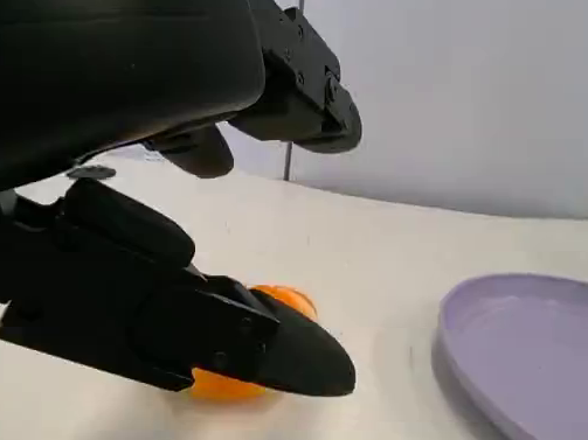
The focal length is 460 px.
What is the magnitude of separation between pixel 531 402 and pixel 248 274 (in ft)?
0.721

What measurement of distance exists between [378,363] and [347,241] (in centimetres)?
18.2

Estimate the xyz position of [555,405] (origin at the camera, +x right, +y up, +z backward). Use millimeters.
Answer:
(151, -108, -271)

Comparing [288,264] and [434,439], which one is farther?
[288,264]

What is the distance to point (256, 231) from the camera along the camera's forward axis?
469 millimetres

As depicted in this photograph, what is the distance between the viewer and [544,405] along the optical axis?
0.885 ft

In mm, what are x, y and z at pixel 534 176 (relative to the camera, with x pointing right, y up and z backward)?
(282, 51, -550)

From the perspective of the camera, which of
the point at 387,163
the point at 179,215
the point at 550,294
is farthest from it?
the point at 387,163

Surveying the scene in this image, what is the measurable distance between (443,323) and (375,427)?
0.083 metres

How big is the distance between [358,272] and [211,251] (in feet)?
0.440

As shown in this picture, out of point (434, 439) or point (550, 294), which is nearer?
point (434, 439)

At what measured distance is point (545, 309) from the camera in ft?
1.153

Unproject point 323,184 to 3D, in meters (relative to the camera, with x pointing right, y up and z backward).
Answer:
(0.037, 0.045, -0.598)

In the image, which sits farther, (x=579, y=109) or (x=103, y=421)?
(x=579, y=109)

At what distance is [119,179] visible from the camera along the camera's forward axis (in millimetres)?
576

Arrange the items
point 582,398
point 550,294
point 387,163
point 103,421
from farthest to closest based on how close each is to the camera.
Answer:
point 387,163, point 550,294, point 582,398, point 103,421

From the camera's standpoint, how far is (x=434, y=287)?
1.301ft

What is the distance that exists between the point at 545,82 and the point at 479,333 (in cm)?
32.0

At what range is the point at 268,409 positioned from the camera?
254 mm

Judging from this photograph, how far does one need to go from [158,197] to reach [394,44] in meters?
0.315

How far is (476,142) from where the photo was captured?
542mm

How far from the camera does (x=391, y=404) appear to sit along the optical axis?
26.7 cm

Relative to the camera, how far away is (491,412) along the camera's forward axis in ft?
0.783
